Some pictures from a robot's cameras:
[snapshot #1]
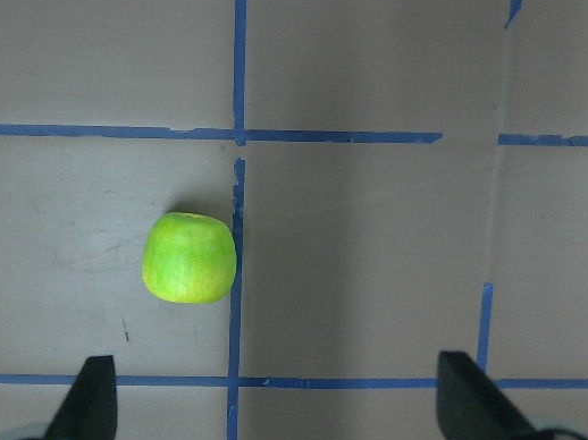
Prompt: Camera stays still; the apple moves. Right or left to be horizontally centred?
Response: Right.

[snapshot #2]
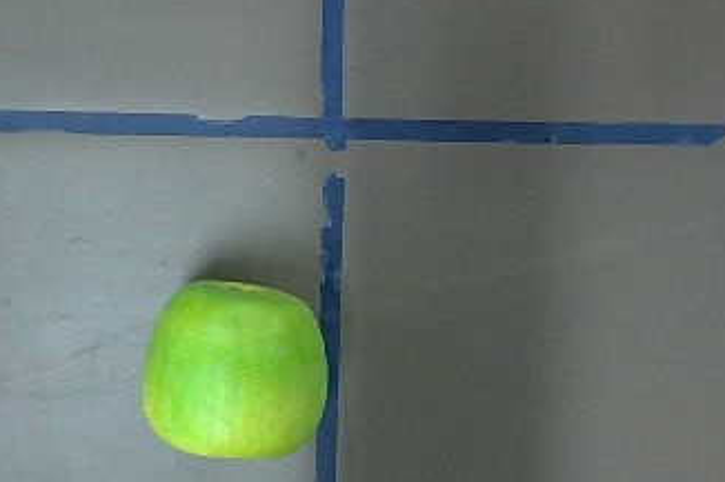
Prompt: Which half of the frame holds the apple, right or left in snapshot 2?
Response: Left.

